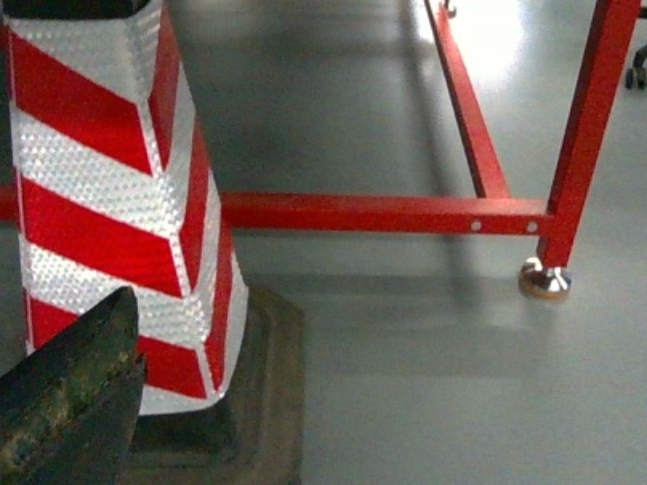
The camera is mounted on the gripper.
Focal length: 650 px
If the traffic cone at (x=117, y=196) slid sideways at a constant speed, which way, right or left, would get it out of the photo later?
Answer:
Right
If you had to point to where the traffic cone at (x=117, y=196) is, would you point right or left of centre?
Answer:
Left
